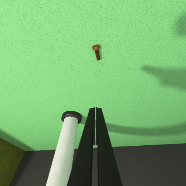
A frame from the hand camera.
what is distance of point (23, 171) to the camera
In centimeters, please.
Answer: Roughly 68.6 cm.
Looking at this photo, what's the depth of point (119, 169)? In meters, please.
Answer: Point (119, 169) sits about 0.614 m away.
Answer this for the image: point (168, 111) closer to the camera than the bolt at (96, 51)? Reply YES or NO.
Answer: NO
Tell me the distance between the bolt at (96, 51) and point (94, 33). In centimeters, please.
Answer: It's about 3.9 cm.
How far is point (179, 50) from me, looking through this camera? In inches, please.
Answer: That's 9.3 in.
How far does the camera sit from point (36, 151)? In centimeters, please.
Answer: Depth: 77.7 cm.
